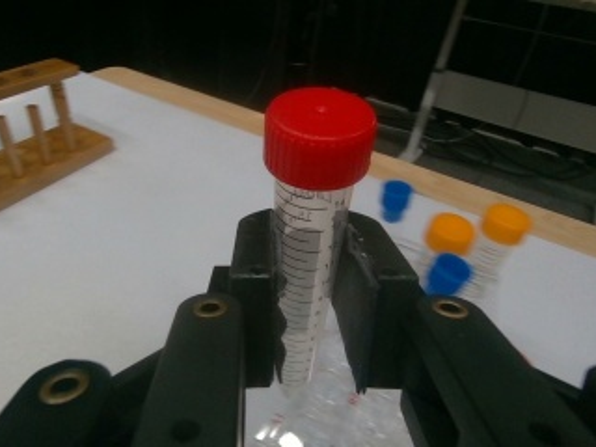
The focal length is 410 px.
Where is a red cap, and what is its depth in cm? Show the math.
Pixel: (319, 135)
Edge pixels: (265, 138), (373, 138)
Size in the image = 373 − 265 = 108 px
Real size ≈ 1.7 cm
Depth = focal length × real size / size in the image = 410 × 1.7 / 108 = 6.5 cm
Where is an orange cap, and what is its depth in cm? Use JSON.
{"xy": [505, 222], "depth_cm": 19.0}
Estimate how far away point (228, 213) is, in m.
0.372
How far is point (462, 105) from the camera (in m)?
1.609
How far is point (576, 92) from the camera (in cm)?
166.6
